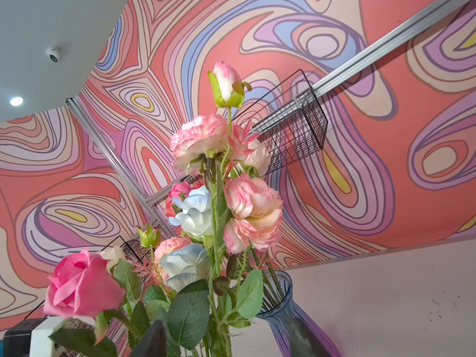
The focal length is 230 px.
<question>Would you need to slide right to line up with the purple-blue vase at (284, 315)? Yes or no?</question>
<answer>Yes.</answer>
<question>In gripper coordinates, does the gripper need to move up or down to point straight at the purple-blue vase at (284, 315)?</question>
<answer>Down.</answer>
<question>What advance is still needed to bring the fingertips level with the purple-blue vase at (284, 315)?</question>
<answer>About 21.1cm.</answer>
